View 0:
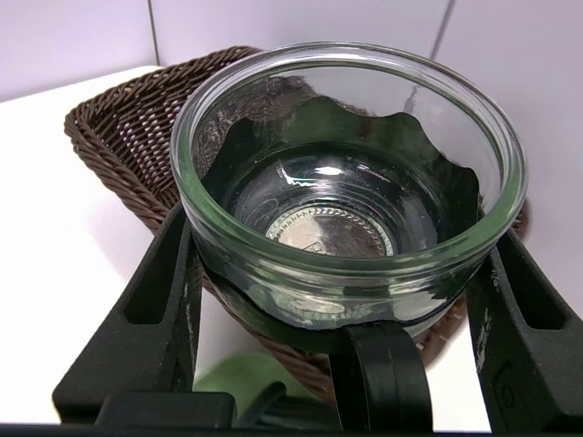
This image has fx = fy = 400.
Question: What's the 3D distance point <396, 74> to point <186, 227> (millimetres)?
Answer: 81 millimetres.

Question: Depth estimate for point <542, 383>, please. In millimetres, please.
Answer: 71 millimetres.

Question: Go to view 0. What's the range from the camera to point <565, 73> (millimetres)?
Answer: 224 millimetres.

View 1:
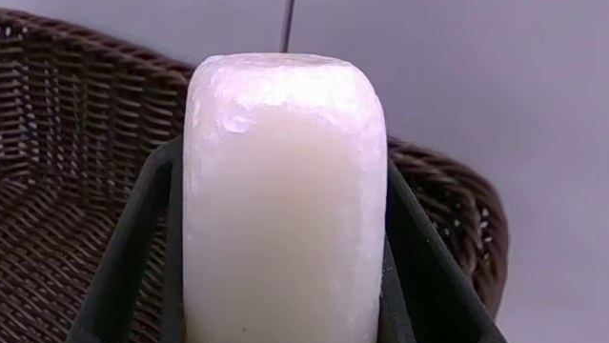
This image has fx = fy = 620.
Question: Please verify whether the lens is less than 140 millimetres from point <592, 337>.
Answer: Nope.

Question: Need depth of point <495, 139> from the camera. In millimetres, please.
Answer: 266 millimetres.

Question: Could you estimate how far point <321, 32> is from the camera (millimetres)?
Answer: 273 millimetres.

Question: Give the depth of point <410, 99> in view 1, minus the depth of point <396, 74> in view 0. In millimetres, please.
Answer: 146 millimetres.

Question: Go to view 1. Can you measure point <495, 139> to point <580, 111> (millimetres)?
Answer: 33 millimetres.

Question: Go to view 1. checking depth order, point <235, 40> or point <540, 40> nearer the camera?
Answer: Point <540, 40>.

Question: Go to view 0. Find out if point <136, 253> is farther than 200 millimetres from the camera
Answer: Yep.

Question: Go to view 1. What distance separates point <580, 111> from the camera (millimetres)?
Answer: 246 millimetres.

